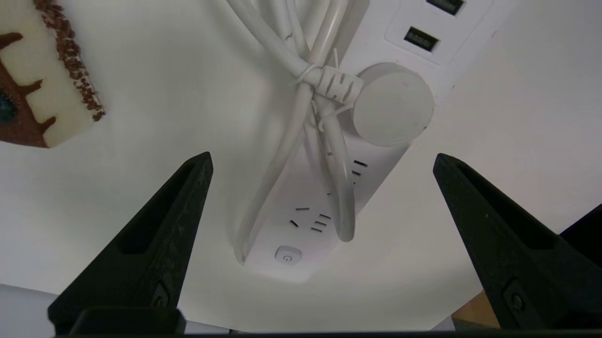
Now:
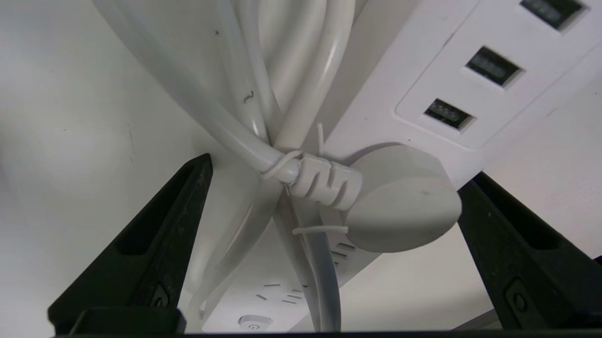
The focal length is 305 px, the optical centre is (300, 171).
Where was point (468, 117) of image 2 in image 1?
[436, 42]
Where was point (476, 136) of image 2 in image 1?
[443, 56]
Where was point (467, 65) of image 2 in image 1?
[427, 1]
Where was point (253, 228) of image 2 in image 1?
[291, 133]
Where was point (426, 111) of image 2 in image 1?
[406, 38]
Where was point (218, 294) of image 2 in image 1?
[260, 220]
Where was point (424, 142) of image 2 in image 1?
[407, 61]
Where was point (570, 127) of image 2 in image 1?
[534, 68]
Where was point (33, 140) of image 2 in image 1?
[135, 95]
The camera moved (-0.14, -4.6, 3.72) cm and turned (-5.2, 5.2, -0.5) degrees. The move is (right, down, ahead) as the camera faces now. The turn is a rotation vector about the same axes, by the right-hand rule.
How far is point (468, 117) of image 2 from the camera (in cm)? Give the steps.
Same point in image 1: (436, 42)
Lens distortion: small
With the camera's turn undone = (436, 42) rotated by (5.2, -5.2, 0.5) degrees = (410, 15)
Shift in y = 15 − 117 = -102 px
Pixels from centre = 15 − 171 = -156 px
Depth = (focal length × move down − pixels from centre × move ahead) ÷ shift = (305 × (-4.6) − (-156) × 3.72) ÷ (-102) = (-1403 − (-580.32)) ÷ (-102) = -822.68 ÷ (-102) = 8.1 cm
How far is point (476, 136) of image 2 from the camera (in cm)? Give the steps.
Same point in image 1: (443, 56)
Lens distortion: small
With the camera's turn undone = (443, 56) rotated by (5.2, -5.2, 0.5) degrees = (416, 29)
Shift in y = 29 − 136 = -107 px
Pixels from centre = 29 − 171 = -142 px
Depth = (focal length × move down − pixels from centre × move ahead) ÷ shift = (305 × (-4.6) − (-142) × 3.72) ÷ (-107) = (-1403 − (-528.24)) ÷ (-107) = -874.76 ÷ (-107) = 8.2 cm
